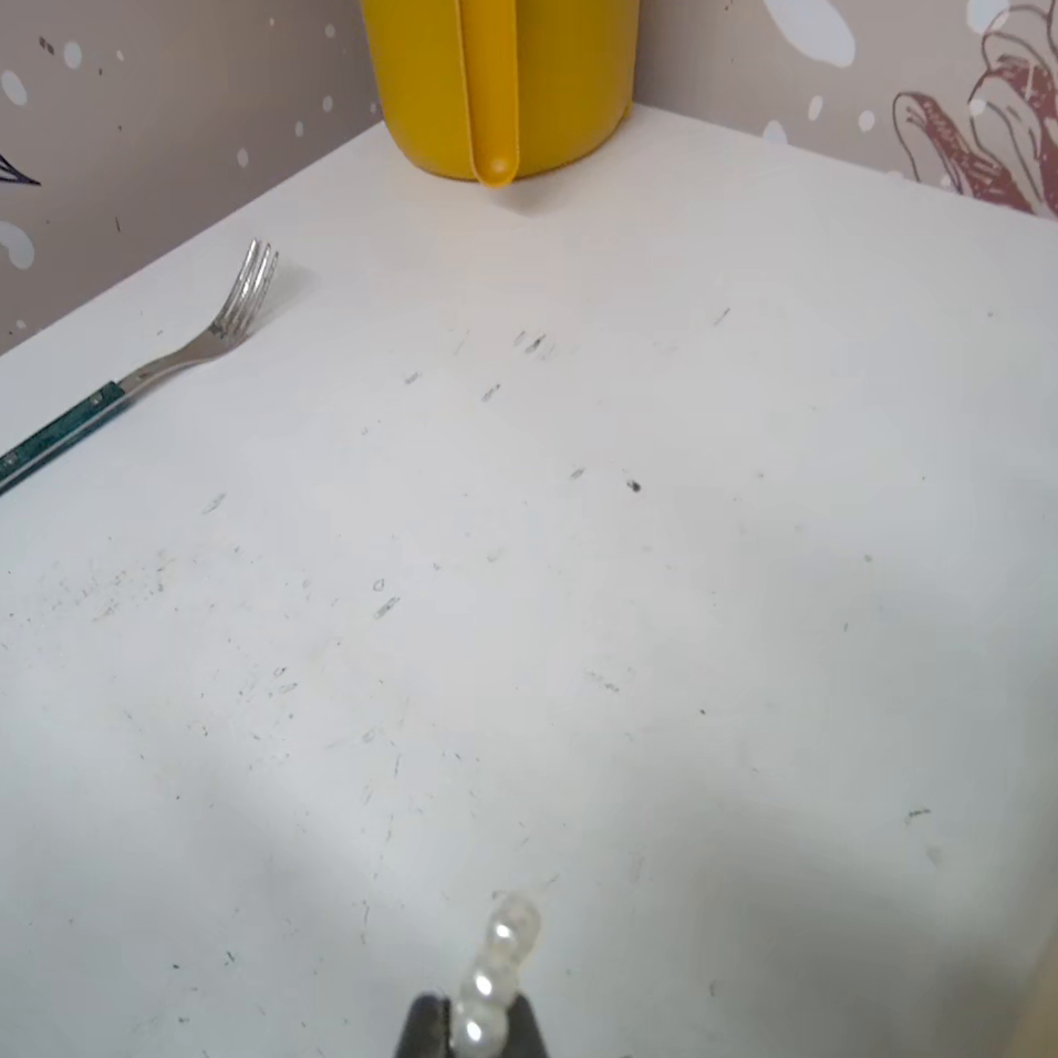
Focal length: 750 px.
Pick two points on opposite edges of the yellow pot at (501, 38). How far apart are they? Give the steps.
True size ≈ 14.7 cm
Edges: (375, 69), (633, 69)
Apparent size = 633 - 375 = 258 px
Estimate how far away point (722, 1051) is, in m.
0.193
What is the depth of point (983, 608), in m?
0.255
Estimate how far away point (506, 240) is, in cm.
41.1
